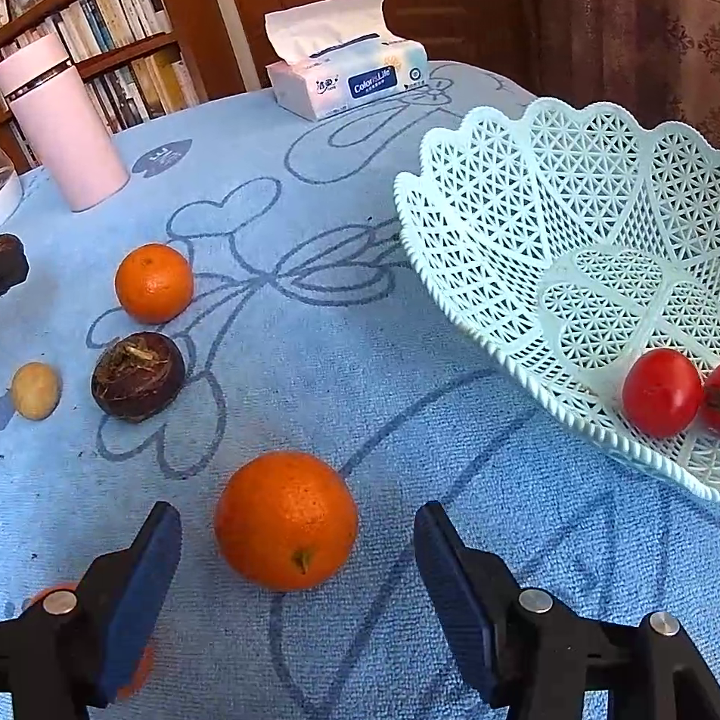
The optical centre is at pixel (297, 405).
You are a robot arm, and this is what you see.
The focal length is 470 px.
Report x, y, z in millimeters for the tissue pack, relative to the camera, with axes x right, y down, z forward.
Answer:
(41, -281, 317)
